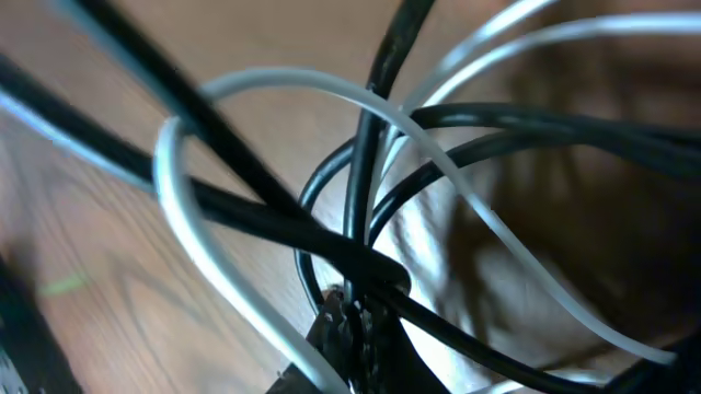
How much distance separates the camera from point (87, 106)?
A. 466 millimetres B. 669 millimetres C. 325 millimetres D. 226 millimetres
D
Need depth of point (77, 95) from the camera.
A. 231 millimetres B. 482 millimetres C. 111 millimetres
A
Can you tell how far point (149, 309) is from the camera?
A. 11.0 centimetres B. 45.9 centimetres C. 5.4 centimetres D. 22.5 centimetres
D
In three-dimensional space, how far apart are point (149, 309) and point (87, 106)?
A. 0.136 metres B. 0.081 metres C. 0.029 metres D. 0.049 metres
A
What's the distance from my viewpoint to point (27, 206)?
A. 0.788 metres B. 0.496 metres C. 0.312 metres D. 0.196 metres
C
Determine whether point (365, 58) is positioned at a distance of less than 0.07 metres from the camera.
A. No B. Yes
A
